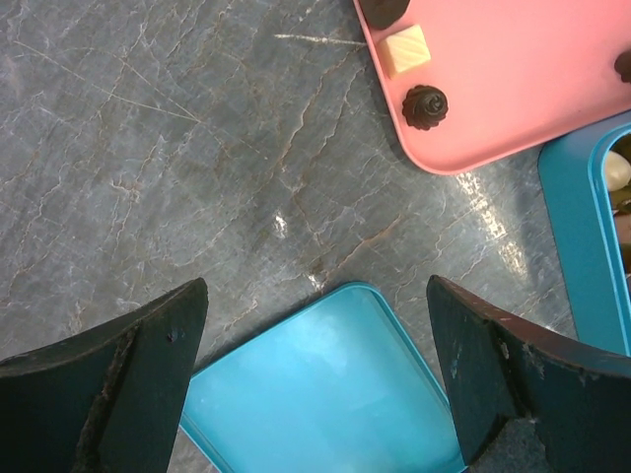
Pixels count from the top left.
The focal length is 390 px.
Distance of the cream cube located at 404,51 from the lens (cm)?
around 24 centimeters
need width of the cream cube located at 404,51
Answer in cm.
around 3 centimeters
